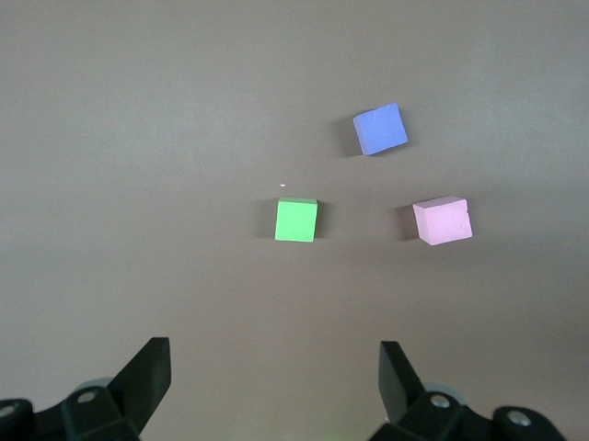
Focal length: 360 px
lateral and vertical end effector move to the purple block at (379, 126): right: 13 cm, up: 17 cm
the pink block at (443, 218) horizontal side vs hand: right
the pink block at (443, 218) depth along approach from fingertips: 37 cm
range to the green cube from gripper tips: 39 cm
forward TCP travel left to the purple block at (379, 126): 37 cm
